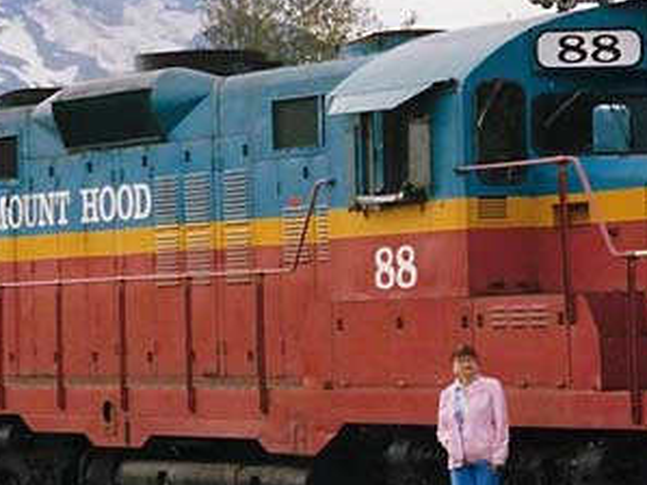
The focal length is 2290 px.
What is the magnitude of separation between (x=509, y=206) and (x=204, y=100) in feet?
15.1

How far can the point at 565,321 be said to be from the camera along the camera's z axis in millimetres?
15958

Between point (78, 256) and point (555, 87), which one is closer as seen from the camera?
point (555, 87)

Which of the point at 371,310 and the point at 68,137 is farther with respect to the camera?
the point at 68,137

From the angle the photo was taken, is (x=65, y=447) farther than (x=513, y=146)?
Yes

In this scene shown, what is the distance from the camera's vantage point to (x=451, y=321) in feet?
55.4

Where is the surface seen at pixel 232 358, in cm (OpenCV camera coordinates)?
(-79, 100, 1982)

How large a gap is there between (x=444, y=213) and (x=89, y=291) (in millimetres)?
5684

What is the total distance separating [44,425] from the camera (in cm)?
2168

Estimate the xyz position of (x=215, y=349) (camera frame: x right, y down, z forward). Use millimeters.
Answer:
(-944, 935, 20014)

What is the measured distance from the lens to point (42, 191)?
22285mm

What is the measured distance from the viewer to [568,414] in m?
15.9

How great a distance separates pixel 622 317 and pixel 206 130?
18.3 ft

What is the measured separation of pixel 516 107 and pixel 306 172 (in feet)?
9.07

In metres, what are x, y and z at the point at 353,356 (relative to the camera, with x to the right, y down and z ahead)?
(0.24, 0.89, 17.92)

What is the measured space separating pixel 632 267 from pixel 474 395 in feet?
4.62

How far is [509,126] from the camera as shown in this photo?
16.6 metres

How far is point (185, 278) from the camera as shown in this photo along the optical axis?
20.2 meters

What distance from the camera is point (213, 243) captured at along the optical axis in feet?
66.2

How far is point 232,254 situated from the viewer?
20.0m

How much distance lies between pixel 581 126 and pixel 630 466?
8.16 ft
